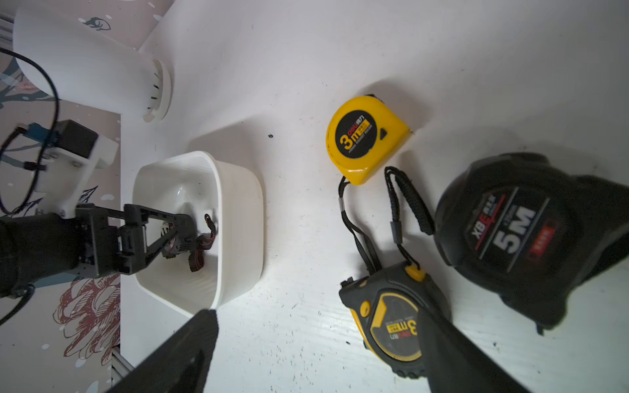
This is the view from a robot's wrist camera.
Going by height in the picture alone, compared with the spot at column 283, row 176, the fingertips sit lower.
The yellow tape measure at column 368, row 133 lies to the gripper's right.
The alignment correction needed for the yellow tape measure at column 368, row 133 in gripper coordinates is 3.9 cm to the right and 5.2 cm up.
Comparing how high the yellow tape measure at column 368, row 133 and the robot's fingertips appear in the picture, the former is higher.
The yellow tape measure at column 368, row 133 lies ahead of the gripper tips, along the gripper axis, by 10.8 cm.
